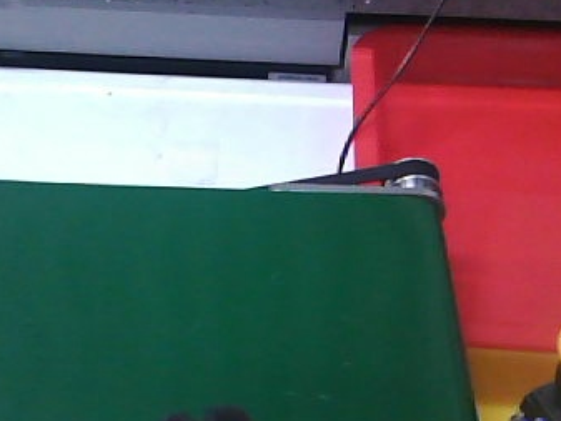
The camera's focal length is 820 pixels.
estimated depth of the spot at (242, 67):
561 mm
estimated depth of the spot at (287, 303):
332 mm
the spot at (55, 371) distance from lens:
301 mm
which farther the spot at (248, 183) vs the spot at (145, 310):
The spot at (248, 183)
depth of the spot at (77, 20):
530 mm
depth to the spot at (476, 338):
373 mm
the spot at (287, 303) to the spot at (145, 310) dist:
57 mm
